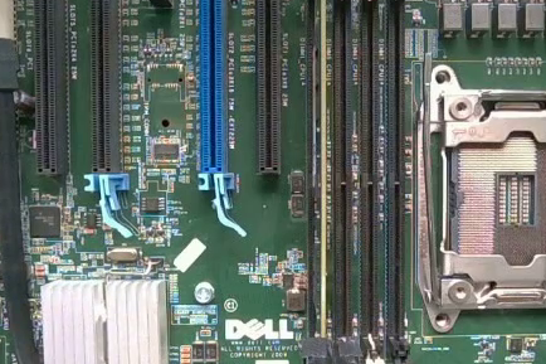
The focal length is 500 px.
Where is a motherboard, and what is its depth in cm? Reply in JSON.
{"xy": [393, 176], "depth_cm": 19.3}
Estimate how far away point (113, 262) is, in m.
0.195
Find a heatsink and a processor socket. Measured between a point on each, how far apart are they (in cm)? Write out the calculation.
Heatsink: pixel (105, 328), depth ≈ 18.7 cm
Processor socket: pixel (518, 239), depth ≈ 19.5 cm
Gap across the image ≈ 16.4 cm
Depth gap = 19.5 - 18.7 = 0.8 cm
Total distance = √(gap across the image² + depth gap²) = √(16.4² + 0.8²) = 16.4 cm
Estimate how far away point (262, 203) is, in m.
0.196
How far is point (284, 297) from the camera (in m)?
0.197
